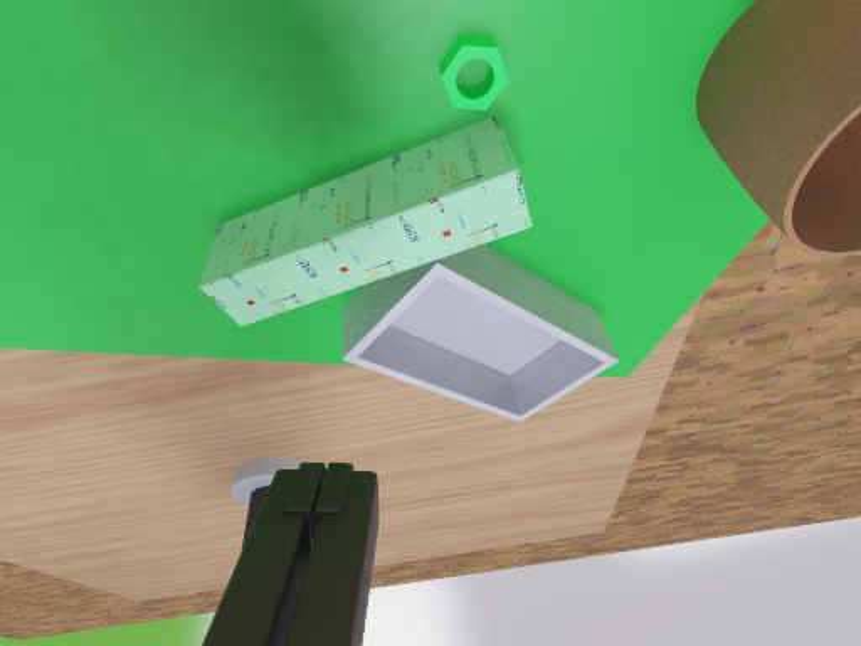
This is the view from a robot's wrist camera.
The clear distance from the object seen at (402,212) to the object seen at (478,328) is 0.6 cm.
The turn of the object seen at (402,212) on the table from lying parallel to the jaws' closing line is 21 deg.
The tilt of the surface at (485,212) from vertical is 90 deg.
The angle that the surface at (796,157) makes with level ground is 90 deg.
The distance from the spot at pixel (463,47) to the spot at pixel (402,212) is 7.1 cm.
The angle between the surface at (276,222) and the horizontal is 90 deg.
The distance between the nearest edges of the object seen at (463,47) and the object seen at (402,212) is 1.1 cm.
